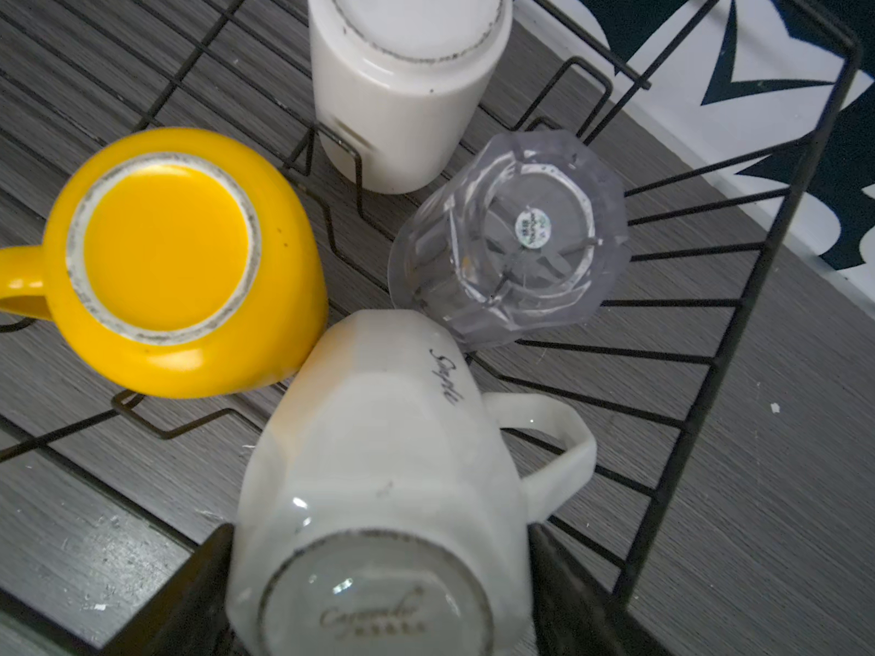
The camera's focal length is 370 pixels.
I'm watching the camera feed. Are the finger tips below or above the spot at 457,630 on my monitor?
above
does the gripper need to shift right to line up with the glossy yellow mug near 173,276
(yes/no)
no
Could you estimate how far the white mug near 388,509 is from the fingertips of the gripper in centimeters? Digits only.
3.7
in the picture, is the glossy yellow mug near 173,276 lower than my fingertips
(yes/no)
no
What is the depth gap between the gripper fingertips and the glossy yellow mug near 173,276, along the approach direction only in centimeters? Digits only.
2.9
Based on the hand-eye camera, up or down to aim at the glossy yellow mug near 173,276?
up
